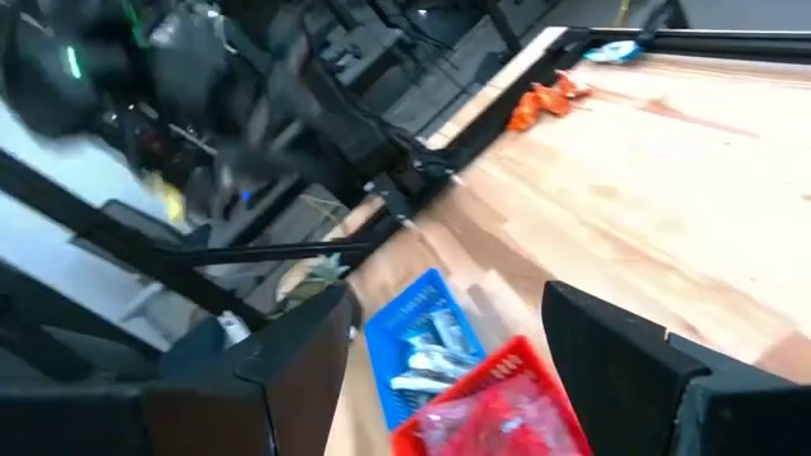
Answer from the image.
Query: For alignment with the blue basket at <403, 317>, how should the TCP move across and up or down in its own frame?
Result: left: 2.4 cm; down: 21.9 cm
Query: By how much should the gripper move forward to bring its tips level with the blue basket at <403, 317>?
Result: around 33.5 cm
